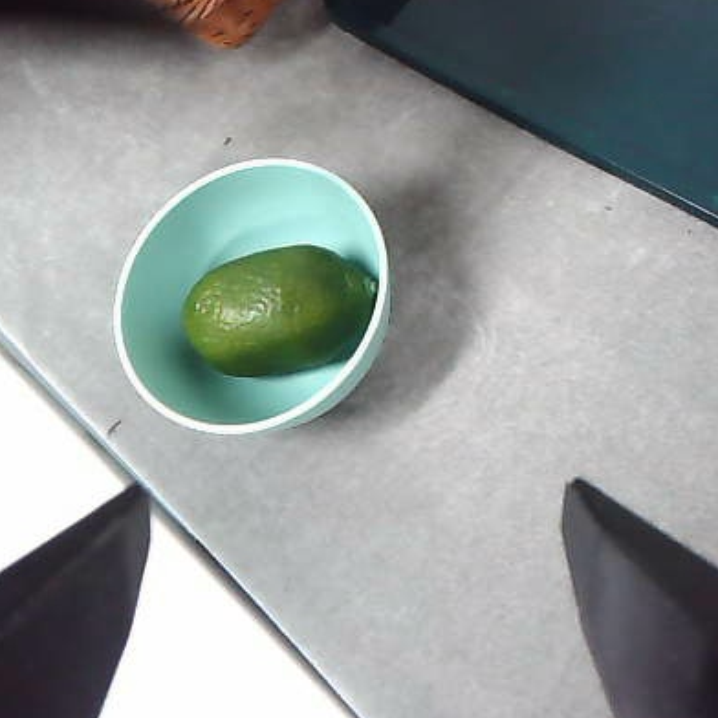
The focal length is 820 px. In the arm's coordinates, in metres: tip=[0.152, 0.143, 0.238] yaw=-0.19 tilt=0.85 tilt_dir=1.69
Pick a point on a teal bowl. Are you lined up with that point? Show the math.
Teal bowl: pixel (250, 207)
Where the gripper would land if it went straight down: (543, 620)
Error right in the image ≈ -0.111 m
Error up in the image ≈ 0.176 m
Image right, in the arm's axes = (cos(yaw), sin(yaw)) = (cos(-0.19), sin(-0.19)) = (0.982, -0.189)
Image up, in the arm's axes = (-sin(yaw), cos(yaw)) = (0.189, 0.982)
Move = error right × image right + error up × image up = -0.111 × (0.982, -0.189) + 0.176 × (0.189, 0.982) = (-0.076, 0.194) m
Target = tip + move = (0.152, 0.143) + (-0.076, 0.194) = (0.076, 0.337) m
Length of the move = √((-0.076)² + 0.194²) = 0.208 m
Lined up (within 0.02 m)? 0.208 ≥ 0.02, so no
